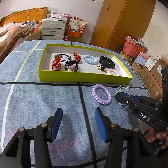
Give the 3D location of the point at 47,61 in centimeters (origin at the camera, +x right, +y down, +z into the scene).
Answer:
(-10.6, -6.9, 20.8)

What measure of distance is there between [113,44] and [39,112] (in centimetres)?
118.3

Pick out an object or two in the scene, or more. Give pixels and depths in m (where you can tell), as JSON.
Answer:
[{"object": "wooden wardrobe", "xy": [124, 22]}, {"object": "grey cord", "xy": [126, 89]}, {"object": "tray", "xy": [83, 77], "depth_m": 0.177}]

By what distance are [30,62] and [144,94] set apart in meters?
0.419

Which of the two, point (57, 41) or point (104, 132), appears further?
point (57, 41)

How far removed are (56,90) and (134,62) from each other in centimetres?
81.0

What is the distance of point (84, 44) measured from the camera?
0.373 meters

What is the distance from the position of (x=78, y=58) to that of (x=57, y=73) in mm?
104

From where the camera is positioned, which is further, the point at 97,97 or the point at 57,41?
the point at 57,41

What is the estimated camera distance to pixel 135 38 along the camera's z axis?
79.6 centimetres

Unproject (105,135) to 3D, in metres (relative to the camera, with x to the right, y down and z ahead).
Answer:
(0.022, 0.049, 0.064)

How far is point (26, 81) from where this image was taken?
143 millimetres

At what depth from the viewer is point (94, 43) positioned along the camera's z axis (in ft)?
4.761

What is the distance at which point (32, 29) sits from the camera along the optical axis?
0.760 m

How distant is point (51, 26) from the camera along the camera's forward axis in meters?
0.912

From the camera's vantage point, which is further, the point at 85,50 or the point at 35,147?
the point at 85,50

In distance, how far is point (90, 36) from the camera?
1.587 metres

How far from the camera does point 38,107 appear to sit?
120 millimetres
